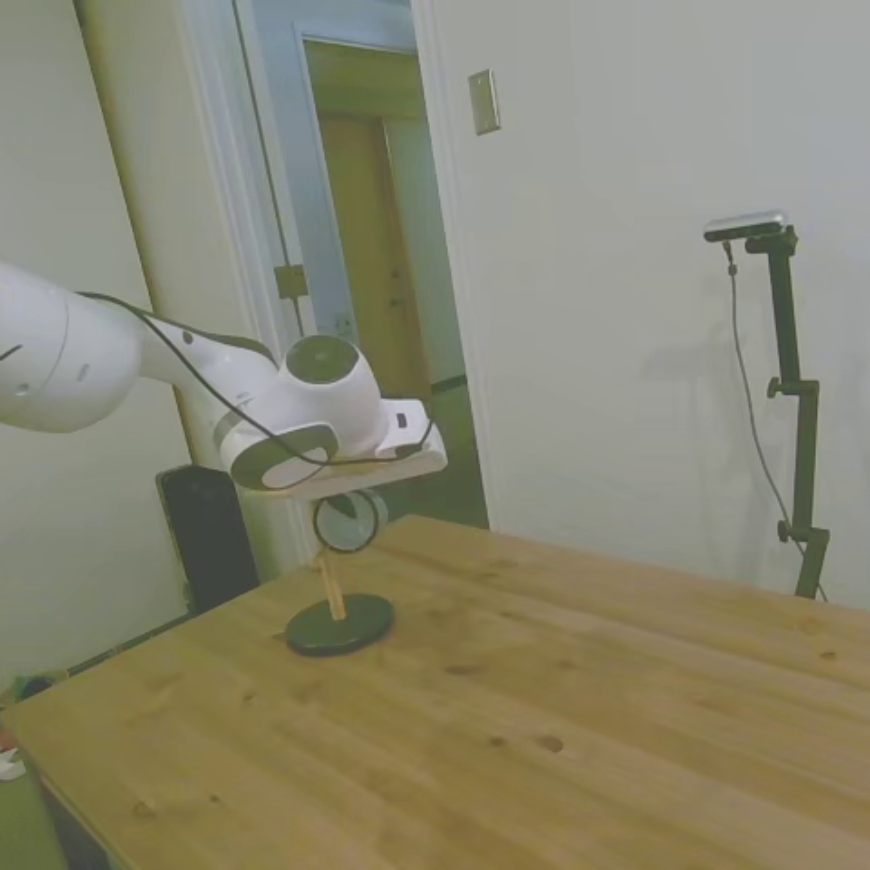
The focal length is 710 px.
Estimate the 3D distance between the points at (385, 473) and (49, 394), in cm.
43.5
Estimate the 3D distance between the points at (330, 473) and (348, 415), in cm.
16.1
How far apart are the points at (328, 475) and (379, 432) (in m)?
0.12
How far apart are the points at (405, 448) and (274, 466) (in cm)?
16.7
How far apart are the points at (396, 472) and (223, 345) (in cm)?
25.8
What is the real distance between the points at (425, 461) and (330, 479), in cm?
11.7
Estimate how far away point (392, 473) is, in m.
0.90
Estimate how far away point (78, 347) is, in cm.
50.3
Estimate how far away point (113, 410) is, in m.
0.55
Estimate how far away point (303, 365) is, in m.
0.70
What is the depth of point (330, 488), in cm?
89.1
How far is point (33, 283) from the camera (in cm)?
49.4
